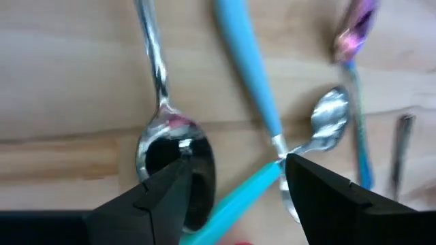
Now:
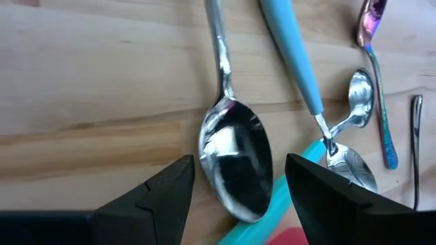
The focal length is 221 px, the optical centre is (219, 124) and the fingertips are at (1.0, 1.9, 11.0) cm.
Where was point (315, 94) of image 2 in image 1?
[273, 113]
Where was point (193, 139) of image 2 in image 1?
[132, 157]
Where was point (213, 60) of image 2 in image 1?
[150, 70]
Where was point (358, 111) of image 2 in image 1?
[324, 132]
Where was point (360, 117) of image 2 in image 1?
[326, 139]
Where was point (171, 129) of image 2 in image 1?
[107, 146]
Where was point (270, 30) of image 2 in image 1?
[226, 46]
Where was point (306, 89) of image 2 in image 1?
[263, 107]
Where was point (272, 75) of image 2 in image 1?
[226, 94]
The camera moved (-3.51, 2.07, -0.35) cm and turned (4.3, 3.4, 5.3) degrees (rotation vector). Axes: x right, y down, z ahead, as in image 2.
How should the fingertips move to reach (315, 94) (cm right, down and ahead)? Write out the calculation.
Same point in image 1: (273, 113)
Lens distortion: small
Corrected for the turn = (273, 113) rotated by (-4.3, -3.4, -5.3) degrees = (259, 125)
Disparity in x = 259 - 315 = -56 px
Pixels from centre = 259 - 219 = 40 px
Depth = (focal length · move right - pixels from centre · move ahead) / disparity = (221 · (-3.51) - 40 · (-0.35)) / (-56) = (-775.71 - (-14)) / (-56) = -761.71 / (-56) = 13.6 cm
Right of the camera = (x - centre x) · depth / focal length = (315 - 219) · 13.6 / 221 = 5.9 cm
Down from the camera = (y - centre y) · depth / focal length = (94 - 124) · 13.6 / 221 = -1.8 cm
Offset = (right, down, depth) - fingertips = (5.9, -1.8, 13.6) - (1.0, 1.9, 11.0) = (4.9, -3.7, 2.6) cm
Would the fingertips close on that exact spot? no
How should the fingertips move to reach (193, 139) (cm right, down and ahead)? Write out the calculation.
Same point in image 1: (132, 157)
Lens distortion: small
Corrected for the turn = (132, 157) rotated by (-4.3, -3.4, -5.3) degrees = (119, 184)
Disparity in x = 119 - 193 = -74 px
Pixels from centre = 119 - 219 = -100 px
Depth = (focal length · move right - pixels from centre · move ahead) / disparity = (221 · (-3.51) - (-100) · (-0.35)) / (-74) = (-775.71 - 35) / (-74) = -810.71 / (-74) = 11.0 cm
Right of the camera = (x - centre x) · depth / focal length = (193 - 219) · 11.0 / 221 = -1.3 cm
Down from the camera = (y - centre y) · depth / focal length = (139 - 124) · 11.0 / 221 = 0.7 cm
Offset = (right, down, depth) - fingertips = (-1.3, 0.7, 11.0) - (1.0, 1.9, 11.0) = (-2.3, -1.2, 0.0) cm
Would the fingertips close on that exact spot? maybe
